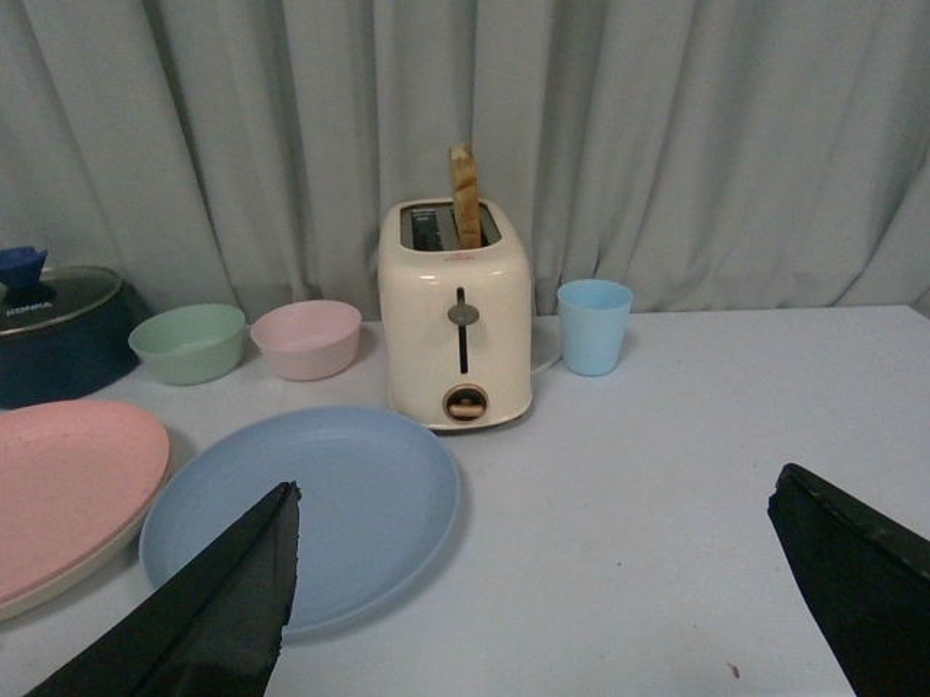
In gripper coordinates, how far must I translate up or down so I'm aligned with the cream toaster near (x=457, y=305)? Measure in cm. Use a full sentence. The up/down move of the end effector in its own frame that lines it up with the cream toaster near (x=457, y=305) is 12.5 cm down.
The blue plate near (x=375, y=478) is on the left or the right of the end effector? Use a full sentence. Measured against the claw, the blue plate near (x=375, y=478) lies left.
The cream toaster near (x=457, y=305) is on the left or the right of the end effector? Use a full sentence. Measured against the claw, the cream toaster near (x=457, y=305) lies left.
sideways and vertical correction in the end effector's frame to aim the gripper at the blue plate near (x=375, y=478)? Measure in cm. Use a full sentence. The in-plane displacement from the gripper axis to the blue plate near (x=375, y=478) amounts to 8.4 cm left and 25.9 cm down.
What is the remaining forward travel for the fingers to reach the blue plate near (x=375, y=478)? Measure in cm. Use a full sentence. The along-axis distance from the fingertips to the blue plate near (x=375, y=478) works out to 28.9 cm.
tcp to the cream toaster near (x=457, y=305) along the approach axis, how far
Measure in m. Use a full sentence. The gripper's remaining advance to be level with the cream toaster near (x=457, y=305) is 0.339 m.
